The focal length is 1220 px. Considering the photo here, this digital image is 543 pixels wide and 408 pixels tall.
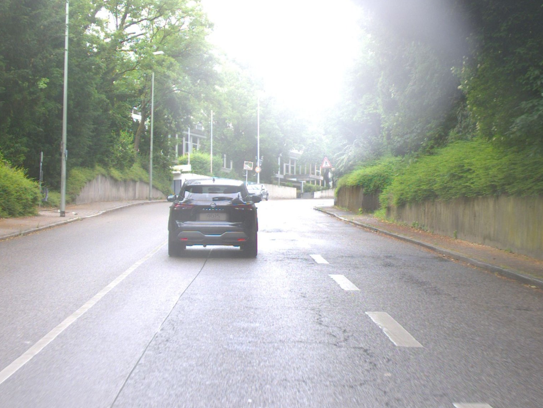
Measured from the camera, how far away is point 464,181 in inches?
1291

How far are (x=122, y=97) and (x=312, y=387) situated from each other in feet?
206

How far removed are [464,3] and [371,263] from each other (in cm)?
717

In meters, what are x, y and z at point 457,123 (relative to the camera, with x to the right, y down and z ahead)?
(6.56, -2.80, 43.24)

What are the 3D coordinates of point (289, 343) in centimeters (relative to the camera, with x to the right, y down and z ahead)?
(17, 131, 1156)

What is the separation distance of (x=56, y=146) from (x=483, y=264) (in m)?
38.2

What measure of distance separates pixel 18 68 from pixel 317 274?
76.2 feet

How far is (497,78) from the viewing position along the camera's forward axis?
25880mm

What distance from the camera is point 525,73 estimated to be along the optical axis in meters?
23.7

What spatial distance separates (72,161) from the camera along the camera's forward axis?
59212 millimetres

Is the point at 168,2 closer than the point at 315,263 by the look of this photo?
No

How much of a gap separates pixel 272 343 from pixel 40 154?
4871cm

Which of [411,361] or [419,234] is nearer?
[411,361]

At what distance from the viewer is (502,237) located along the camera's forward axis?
94.9 ft

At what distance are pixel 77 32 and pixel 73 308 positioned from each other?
116 feet

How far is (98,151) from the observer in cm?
6892

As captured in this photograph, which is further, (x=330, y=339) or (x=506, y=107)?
(x=506, y=107)

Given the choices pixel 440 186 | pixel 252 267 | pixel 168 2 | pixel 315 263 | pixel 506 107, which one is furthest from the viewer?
pixel 168 2

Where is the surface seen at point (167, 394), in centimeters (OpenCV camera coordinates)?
(-75, 137, 887)

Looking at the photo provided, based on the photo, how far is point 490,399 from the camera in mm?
8912

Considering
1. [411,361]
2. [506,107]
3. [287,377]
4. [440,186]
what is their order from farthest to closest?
1. [440,186]
2. [506,107]
3. [411,361]
4. [287,377]

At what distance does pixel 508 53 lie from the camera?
24.1 metres

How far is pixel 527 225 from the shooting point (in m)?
26.5
